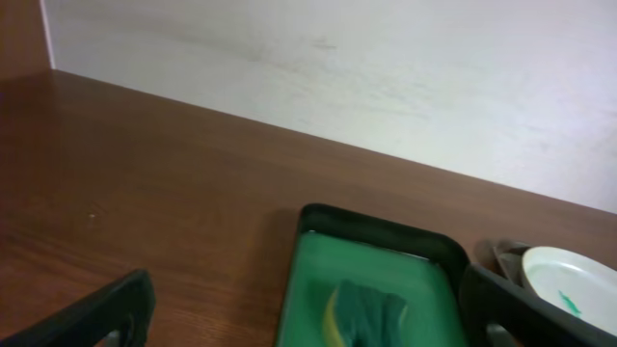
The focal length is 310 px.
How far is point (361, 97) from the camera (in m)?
0.59
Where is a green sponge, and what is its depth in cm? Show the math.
Position in the image: (364, 311)
Endpoints: (325, 313), (405, 313)
Size in the image = 405 - 325 = 80 px
Real size ≈ 7.0 cm
Depth = focal length * real size / size in the image = 310 * 7.0 / 80 = 27.1 cm
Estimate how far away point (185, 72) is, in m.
0.60
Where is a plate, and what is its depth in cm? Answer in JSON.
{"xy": [566, 278], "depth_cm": 41.3}
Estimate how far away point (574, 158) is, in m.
0.61
